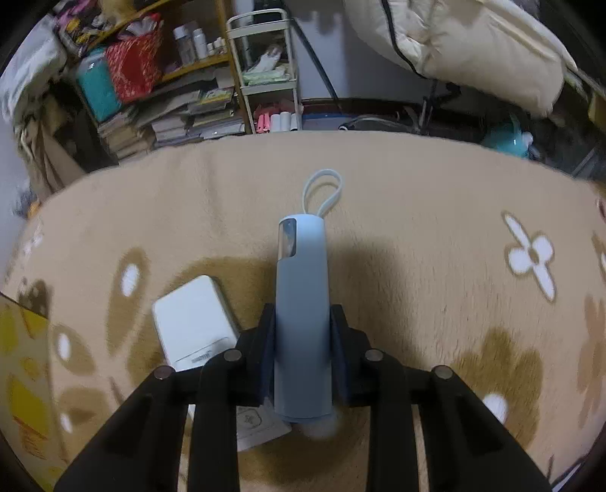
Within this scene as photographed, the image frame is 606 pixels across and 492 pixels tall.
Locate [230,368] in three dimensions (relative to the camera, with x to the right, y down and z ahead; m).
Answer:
(-0.023, 0.039, 0.068)

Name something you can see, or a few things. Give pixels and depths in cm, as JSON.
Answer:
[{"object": "glossy white slab", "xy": [195, 322], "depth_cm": 12.7}, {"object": "smooth blue-grey cylinder", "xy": [301, 322], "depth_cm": 10.6}, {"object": "plush blanket", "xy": [417, 227], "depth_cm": 16.5}]

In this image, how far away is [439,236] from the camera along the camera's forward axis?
0.16 m

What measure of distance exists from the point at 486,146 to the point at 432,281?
0.88 meters

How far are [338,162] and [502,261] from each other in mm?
176

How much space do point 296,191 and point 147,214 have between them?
0.15 metres

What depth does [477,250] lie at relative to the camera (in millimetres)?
150

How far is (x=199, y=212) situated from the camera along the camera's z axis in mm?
189

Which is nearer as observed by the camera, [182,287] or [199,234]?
[182,287]

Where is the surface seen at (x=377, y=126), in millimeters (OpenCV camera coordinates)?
(331, -541, 874)

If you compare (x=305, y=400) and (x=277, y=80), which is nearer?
(x=305, y=400)

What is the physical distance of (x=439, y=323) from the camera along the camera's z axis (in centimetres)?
12.6

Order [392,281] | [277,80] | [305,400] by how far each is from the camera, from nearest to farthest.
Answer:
1. [305,400]
2. [392,281]
3. [277,80]

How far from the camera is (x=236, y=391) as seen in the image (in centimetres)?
6.3

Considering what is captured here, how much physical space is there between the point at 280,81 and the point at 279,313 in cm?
80.1

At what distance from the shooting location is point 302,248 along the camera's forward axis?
0.12 meters

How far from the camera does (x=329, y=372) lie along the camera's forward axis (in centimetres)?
9.7

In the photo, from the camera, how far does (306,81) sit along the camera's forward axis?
901 mm
